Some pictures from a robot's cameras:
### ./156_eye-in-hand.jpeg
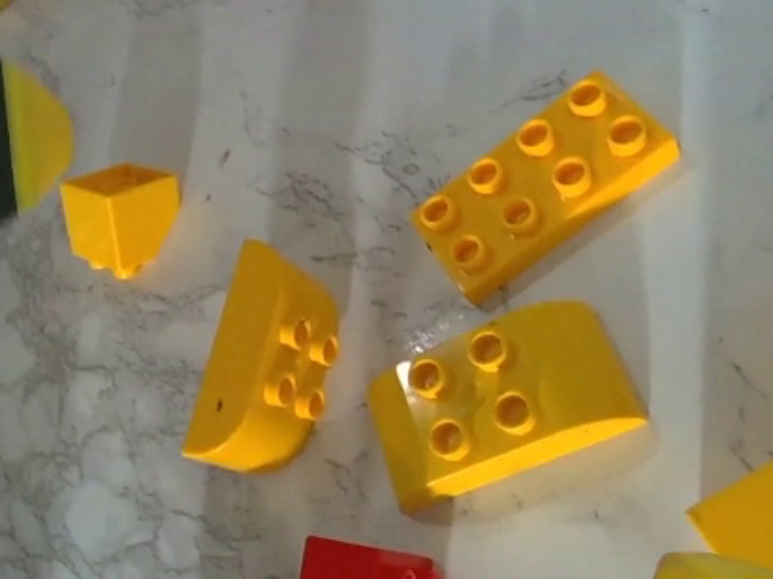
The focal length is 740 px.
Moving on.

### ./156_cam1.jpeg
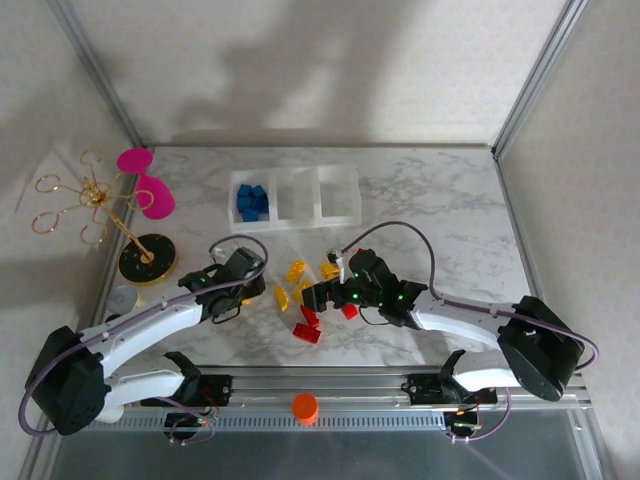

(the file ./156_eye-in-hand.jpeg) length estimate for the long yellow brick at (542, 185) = 63 mm.
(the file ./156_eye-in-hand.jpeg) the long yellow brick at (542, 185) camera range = 193 mm.
